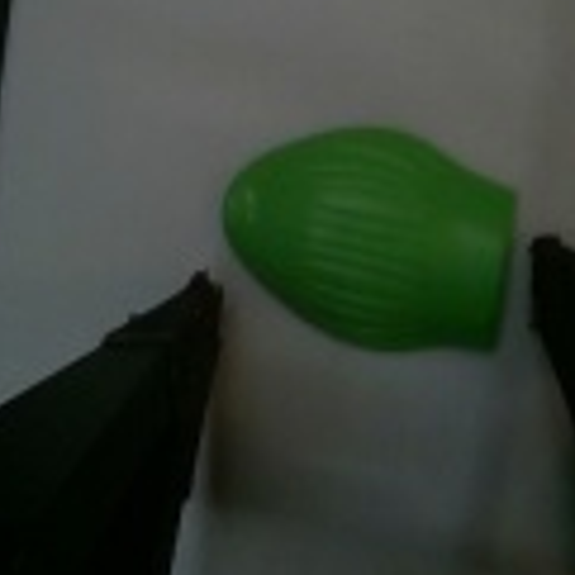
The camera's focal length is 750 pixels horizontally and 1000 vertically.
### Of pixel [192, 534] and pixel [420, 249], is the latter farther from the camera? Return a boolean.
false

### Depth estimate for the corn husk located at [377, 239], please. Give it in cm. Answer in a sentence.
The distance from the camera to the corn husk located at [377, 239] is 13.7 centimetres.

### Depth to pixel [249, 106], please. Give it in cm. Answer in a sentence.
From the viewpoint of this photo, pixel [249, 106] is 15.1 centimetres away.

### Estimate how far from the lens pixel [258, 130] is. Give it in cm. Answer in a sentence.
Pixel [258, 130] is at a depth of 15.2 centimetres.

### The corn husk located at [377, 239] and pixel [420, 249]: distance? Give it in cm. Answer in a sentence.
The actual distance between the corn husk located at [377, 239] and pixel [420, 249] is close to 0.8 centimetres.

